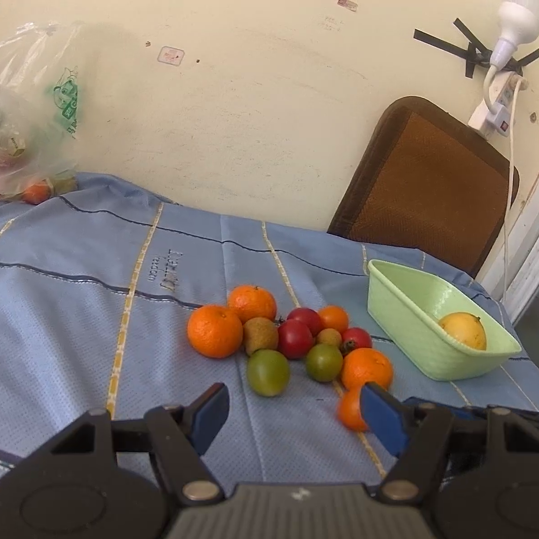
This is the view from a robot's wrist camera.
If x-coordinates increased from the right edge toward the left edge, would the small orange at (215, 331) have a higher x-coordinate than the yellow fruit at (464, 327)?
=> yes
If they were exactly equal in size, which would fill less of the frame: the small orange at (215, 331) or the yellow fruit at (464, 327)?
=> the yellow fruit
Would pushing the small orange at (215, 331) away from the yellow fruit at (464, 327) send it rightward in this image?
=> no
